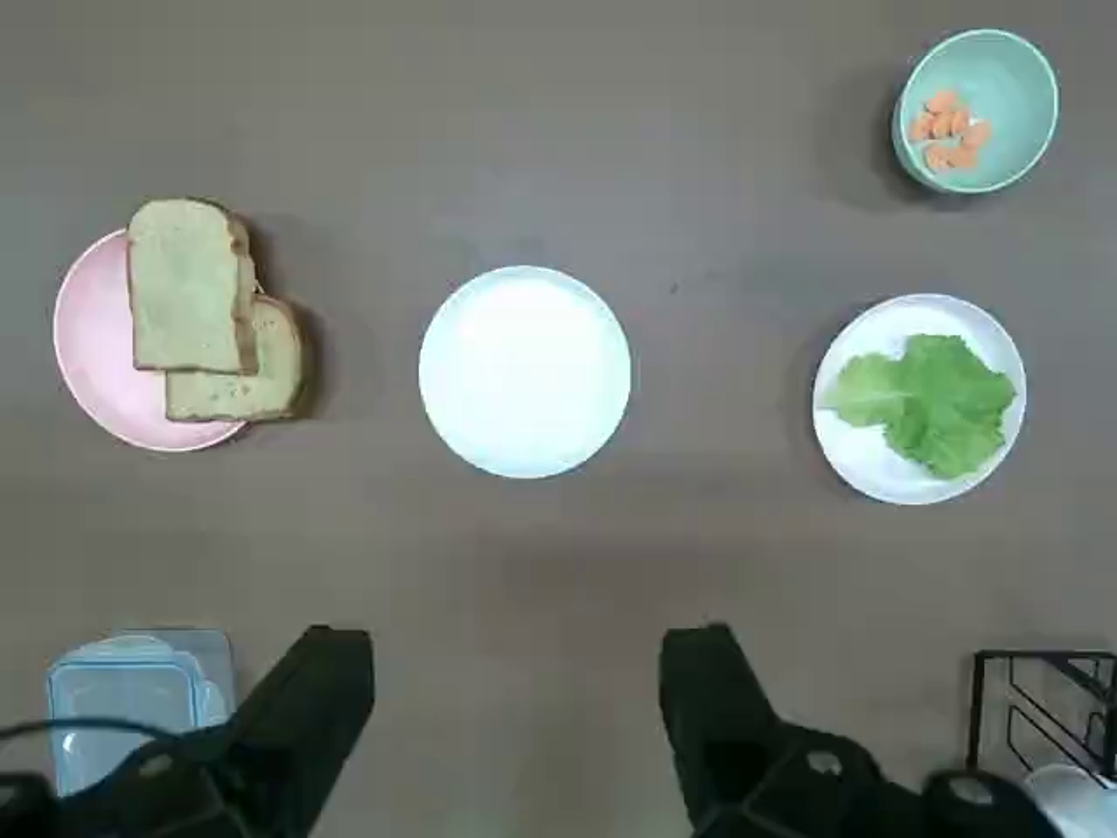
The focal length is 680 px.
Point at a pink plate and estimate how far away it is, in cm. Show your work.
Location: (96, 357)
Opposite edges: (70, 270), (184, 451)
Size in pixels = √((184 - 70)² + (451 - 270)²) = 214 px
True size ≈ 18.4 cm
Distance = focal length · true size / size in pixels = 680 · 18.4 / 214 = 58.5 cm
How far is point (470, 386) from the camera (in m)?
0.607
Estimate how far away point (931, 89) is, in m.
0.559
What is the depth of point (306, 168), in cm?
59.3
